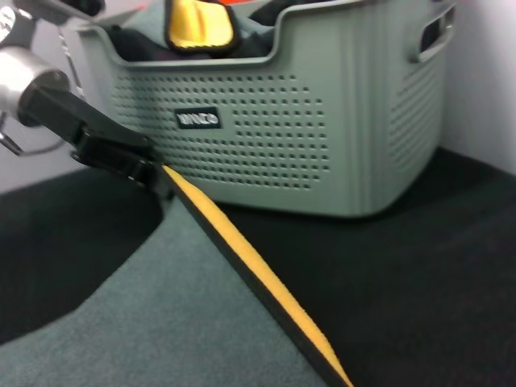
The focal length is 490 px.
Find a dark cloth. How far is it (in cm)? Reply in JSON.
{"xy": [407, 288], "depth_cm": 36.2}
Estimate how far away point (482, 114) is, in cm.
55.2
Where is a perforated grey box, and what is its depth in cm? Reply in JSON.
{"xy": [330, 120], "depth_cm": 40.8}
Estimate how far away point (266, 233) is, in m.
0.459
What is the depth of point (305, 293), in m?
0.372
